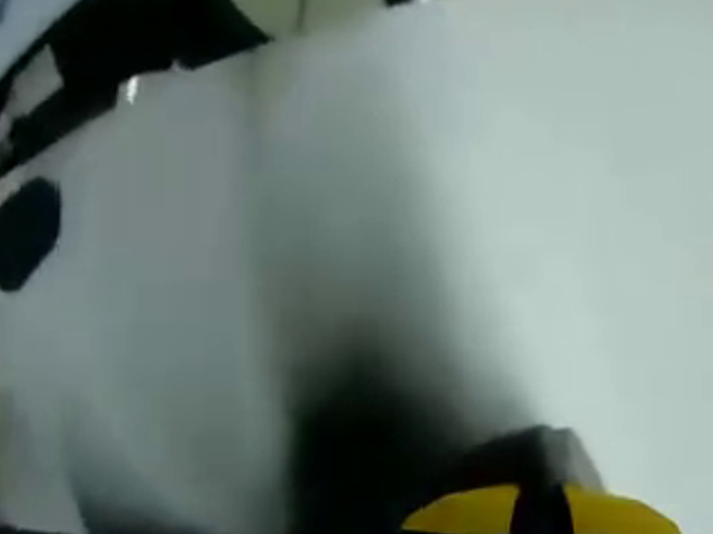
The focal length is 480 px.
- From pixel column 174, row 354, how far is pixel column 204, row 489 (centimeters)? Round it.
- 8 centimetres
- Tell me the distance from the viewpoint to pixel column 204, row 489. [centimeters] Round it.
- 26 centimetres
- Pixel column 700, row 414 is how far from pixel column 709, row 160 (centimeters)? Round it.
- 15 centimetres
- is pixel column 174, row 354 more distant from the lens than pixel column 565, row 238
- yep
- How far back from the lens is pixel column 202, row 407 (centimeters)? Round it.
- 26 centimetres
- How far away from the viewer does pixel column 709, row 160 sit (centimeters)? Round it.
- 22 centimetres
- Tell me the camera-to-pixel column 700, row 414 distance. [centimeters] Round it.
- 20 centimetres
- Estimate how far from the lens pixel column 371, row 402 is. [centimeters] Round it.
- 24 centimetres
